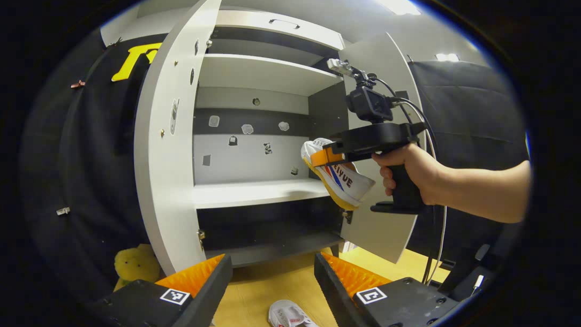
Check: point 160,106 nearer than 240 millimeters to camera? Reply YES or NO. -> YES.
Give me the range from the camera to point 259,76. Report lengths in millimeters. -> 534 millimeters.
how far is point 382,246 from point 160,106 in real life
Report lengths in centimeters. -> 56.8 centimeters.
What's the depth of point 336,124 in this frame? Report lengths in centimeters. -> 59.8 centimeters.
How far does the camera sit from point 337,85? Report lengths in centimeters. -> 57.6 centimeters.
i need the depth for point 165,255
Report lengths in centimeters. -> 10.6 centimeters.
